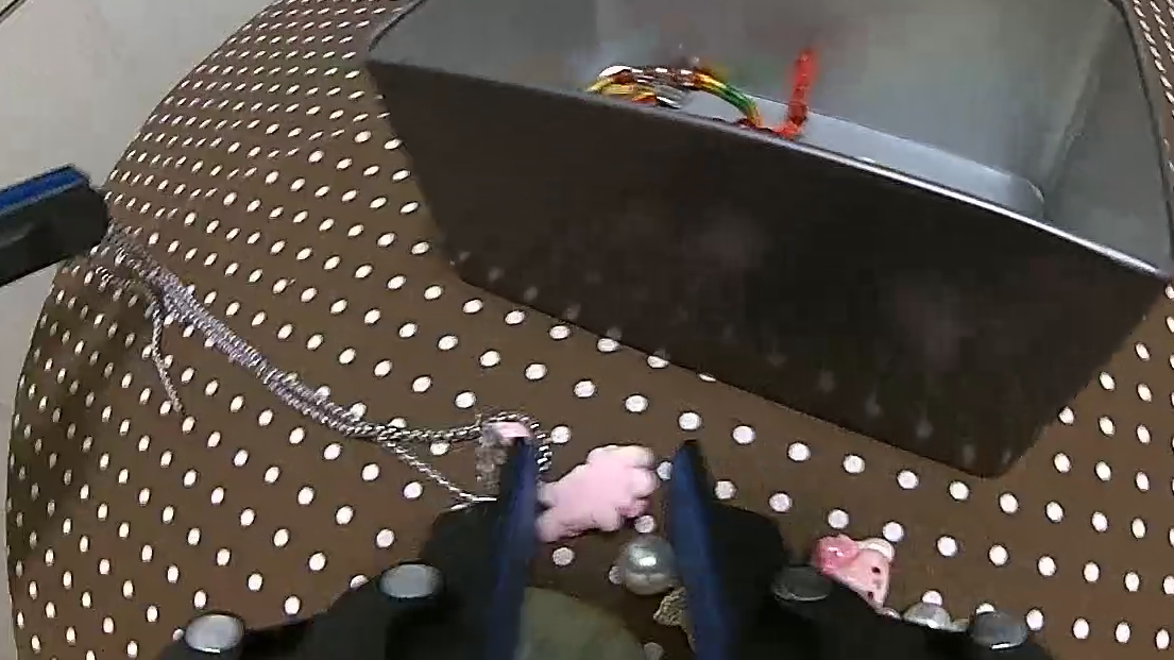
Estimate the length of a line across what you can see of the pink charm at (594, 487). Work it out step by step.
Real size ~ 1.4 cm
Edges: (589, 455), (601, 530)
Size in the image = sqrt((601 - 589)**2 + (530 - 455)**2) = 76 px
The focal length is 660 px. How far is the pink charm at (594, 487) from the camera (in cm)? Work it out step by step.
Depth = focal length * real size / size in the image = 660 * 1.4 / 76 = 12.2 cm
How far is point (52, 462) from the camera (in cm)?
14.3
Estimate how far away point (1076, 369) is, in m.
0.081
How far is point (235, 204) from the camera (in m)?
0.195
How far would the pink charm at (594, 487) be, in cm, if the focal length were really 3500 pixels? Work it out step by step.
Depth = focal length * real size / size in the image = 3500 * 1.4 / 76 = 64.5 cm
